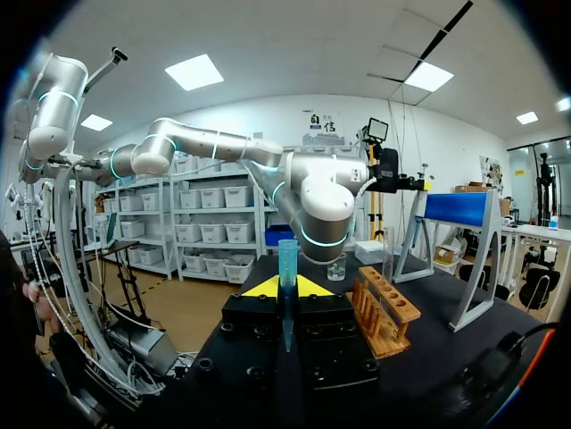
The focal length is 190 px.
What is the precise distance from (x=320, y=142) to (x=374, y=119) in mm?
973

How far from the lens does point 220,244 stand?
2.074 metres

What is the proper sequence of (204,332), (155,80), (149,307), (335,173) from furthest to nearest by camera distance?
(155,80) → (149,307) → (204,332) → (335,173)

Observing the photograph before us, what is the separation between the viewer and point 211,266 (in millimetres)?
2070

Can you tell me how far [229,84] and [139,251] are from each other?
110.98 inches

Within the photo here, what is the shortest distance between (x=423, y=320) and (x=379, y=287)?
0.143 meters

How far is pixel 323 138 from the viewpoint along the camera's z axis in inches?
97.46

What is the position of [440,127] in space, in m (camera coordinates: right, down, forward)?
(2.784, -1.495, 2.389)

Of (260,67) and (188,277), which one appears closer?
(260,67)

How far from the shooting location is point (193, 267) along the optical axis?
2.159 metres

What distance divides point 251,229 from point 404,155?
8.197 feet

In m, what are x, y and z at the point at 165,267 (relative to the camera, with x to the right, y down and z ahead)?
(-1.790, 0.853, 2.197)

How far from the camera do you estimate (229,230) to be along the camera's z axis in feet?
6.887

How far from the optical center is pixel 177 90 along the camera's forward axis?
194.9cm

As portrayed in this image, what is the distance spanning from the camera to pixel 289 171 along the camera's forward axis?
411mm

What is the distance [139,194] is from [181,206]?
3.952 feet

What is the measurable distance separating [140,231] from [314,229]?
127.18 inches

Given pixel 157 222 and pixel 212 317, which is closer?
pixel 212 317

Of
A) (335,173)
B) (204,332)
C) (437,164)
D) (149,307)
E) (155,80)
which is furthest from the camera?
(437,164)

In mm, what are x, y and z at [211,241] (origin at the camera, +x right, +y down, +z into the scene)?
(-930, 397, 2105)

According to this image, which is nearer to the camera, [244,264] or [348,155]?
[348,155]

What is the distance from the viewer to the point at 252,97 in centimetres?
252.3

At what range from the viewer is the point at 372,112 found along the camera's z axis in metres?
2.442
